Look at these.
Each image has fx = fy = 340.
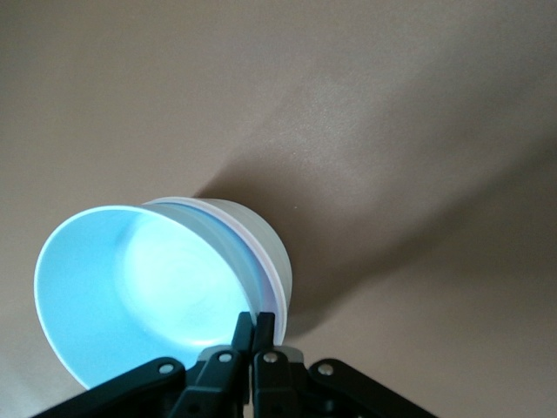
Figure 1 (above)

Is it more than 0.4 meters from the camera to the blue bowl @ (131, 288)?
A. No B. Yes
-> A
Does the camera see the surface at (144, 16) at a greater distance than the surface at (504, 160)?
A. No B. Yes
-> B
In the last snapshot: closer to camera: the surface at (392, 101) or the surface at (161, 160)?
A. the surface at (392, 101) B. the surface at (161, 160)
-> A
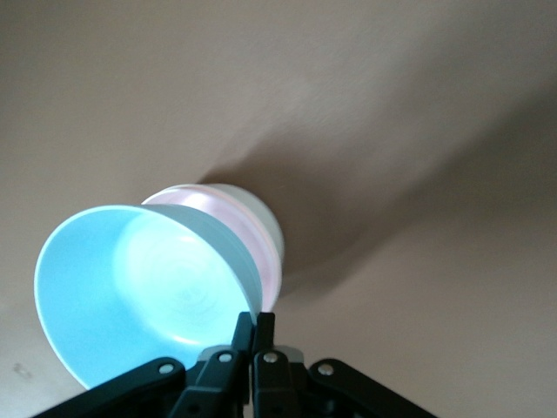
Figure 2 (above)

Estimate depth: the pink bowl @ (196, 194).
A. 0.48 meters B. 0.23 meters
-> B
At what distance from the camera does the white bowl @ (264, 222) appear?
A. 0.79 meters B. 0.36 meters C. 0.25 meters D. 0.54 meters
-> C
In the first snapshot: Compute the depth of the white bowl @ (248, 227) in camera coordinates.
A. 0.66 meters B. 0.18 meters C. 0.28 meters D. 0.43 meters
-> B
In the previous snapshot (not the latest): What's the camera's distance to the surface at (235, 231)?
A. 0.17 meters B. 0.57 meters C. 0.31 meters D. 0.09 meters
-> A
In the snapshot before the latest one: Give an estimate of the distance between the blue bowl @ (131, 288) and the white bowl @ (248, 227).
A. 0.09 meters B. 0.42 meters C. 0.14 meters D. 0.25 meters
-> A
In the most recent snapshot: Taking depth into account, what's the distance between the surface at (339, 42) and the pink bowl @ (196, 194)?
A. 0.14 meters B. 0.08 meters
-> A
